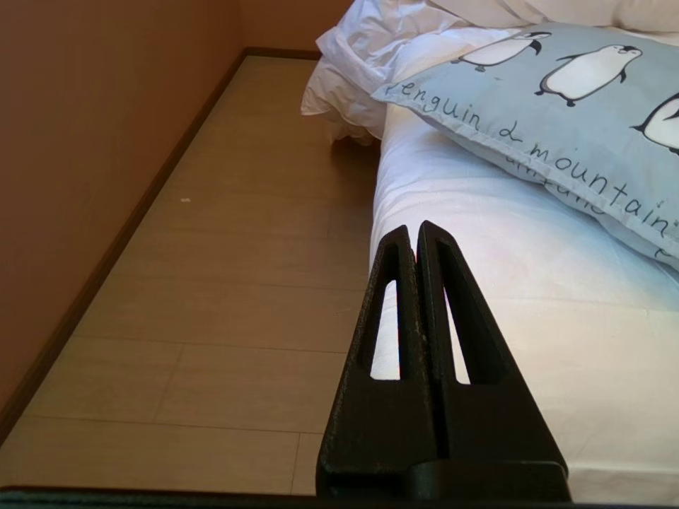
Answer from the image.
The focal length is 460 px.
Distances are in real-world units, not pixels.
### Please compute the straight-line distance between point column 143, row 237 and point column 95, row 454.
64.0 cm

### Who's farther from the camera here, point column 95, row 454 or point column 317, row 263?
point column 317, row 263

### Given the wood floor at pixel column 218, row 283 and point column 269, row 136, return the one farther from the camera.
point column 269, row 136

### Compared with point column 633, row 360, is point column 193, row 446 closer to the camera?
no

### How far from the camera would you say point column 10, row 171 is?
93.6 cm

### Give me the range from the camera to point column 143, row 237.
137.3 cm

